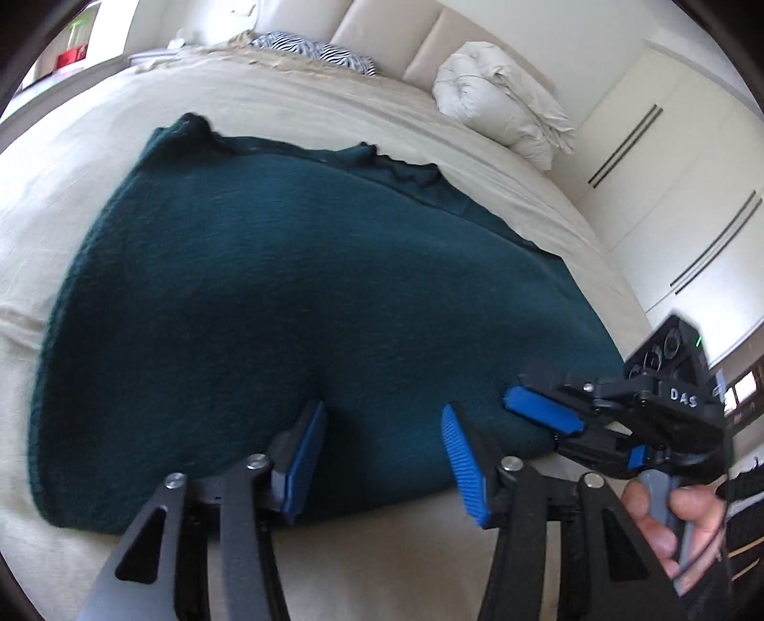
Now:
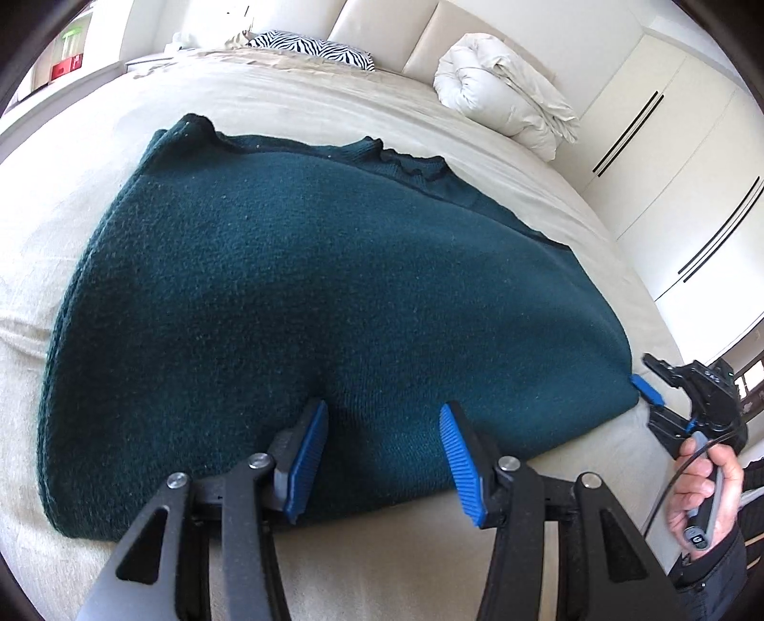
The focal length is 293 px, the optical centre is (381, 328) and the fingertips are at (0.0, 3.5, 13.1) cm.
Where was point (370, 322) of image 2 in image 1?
[356, 325]
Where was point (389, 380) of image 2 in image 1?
[375, 383]
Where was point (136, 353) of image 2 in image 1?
[126, 349]
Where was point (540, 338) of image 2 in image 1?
[526, 347]
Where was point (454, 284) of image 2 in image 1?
[440, 290]
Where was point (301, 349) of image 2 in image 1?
[289, 350]
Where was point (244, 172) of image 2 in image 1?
[238, 174]
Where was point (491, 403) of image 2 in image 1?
[475, 410]
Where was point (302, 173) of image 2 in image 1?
[295, 176]
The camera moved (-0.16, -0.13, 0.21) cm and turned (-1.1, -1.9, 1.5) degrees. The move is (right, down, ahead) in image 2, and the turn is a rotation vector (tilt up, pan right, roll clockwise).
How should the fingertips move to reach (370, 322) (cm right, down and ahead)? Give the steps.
In image 1: (356, 325)
Lens distortion: small
With the camera's turn undone = (356, 325) rotated by (1.1, 1.9, -1.5) degrees = (366, 320)
Shift in x = 366 - 370 = -4 px, too small to triangulate
Depth by eye: about 13.9 cm
Right of the camera = (x - centre x) * depth / focal length = (370 - 381) * 13.9 / 293 = -0.5 cm
Down from the camera = (y - centre y) * depth / focal length = (322 - 328) * 13.9 / 293 = -0.3 cm
Offset = (right, down, depth) - fingertips = (-0.5, -0.3, 13.9) - (0.0, 3.5, 13.1) = (-0.5, -3.8, 0.8) cm
Is that point where the fingertips would close? no
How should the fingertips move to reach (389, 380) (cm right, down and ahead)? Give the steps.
In image 1: (375, 383)
Lens distortion: small
With the camera's turn undone = (375, 383) rotated by (1.1, 1.9, -1.5) degrees = (386, 377)
Shift in x = 386 - 389 = -3 px, too small to triangulate
Depth by eye: about 13.4 cm
Right of the camera = (x - centre x) * depth / focal length = (389 - 381) * 13.4 / 293 = 0.4 cm
Down from the camera = (y - centre y) * depth / focal length = (380 - 328) * 13.4 / 293 = 2.4 cm
Offset = (right, down, depth) - fingertips = (0.4, 2.4, 13.4) - (0.0, 3.5, 13.1) = (0.4, -1.1, 0.3) cm
Is that point where the fingertips would close? maybe
